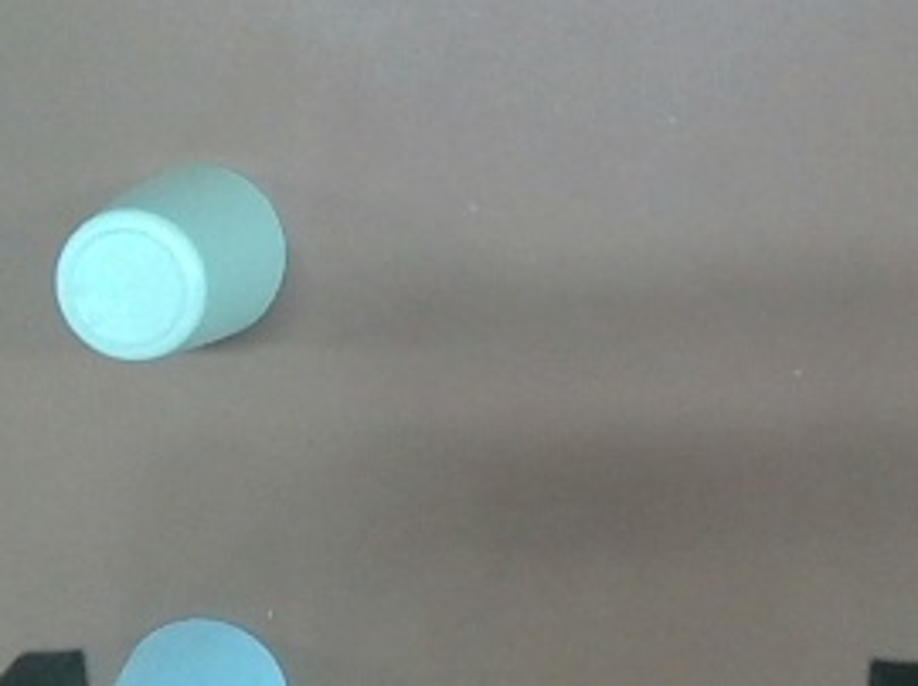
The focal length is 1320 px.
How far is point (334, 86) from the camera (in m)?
0.554
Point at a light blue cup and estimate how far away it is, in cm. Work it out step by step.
Position in the image: (175, 266)
Edges: (143, 184), (196, 345)
Size in the image = √((196 - 143)² + (345 - 184)²) = 169 px
Actual size ≈ 6.7 cm
Depth = focal length × actual size / size in the image = 1320 × 6.7 / 169 = 52.3 cm
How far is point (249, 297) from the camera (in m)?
0.530
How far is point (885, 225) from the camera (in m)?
0.555
